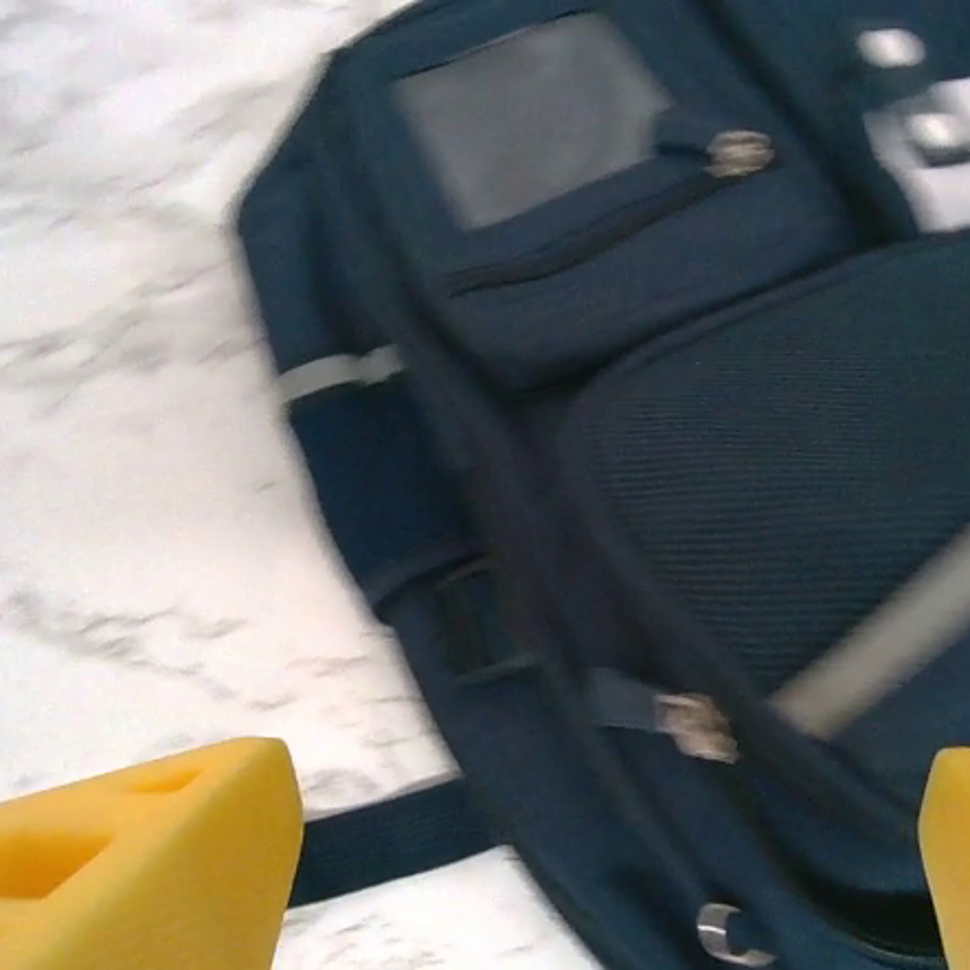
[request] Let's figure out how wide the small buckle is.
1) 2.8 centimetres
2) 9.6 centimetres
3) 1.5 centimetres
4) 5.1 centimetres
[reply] 3) 1.5 centimetres
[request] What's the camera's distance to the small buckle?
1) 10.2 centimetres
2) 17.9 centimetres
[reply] 2) 17.9 centimetres
